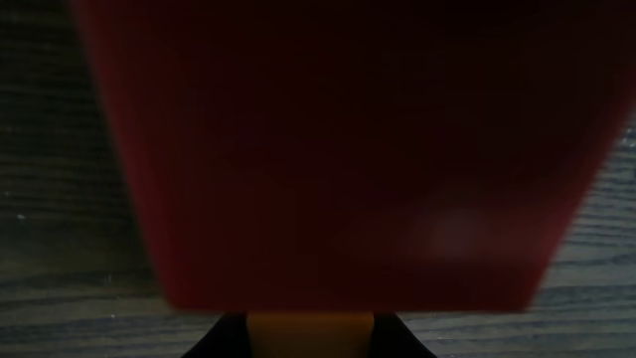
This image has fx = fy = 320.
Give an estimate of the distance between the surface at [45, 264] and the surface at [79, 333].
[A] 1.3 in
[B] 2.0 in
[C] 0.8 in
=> A
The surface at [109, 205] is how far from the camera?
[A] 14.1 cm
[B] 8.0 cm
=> B
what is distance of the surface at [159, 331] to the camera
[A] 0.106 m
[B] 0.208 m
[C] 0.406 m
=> A
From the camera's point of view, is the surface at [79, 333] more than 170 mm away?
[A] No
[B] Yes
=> A
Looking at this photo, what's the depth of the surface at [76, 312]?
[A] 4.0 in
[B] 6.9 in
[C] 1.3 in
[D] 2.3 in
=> A
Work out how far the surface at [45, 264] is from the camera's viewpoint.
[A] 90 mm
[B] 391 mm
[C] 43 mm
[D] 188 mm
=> A
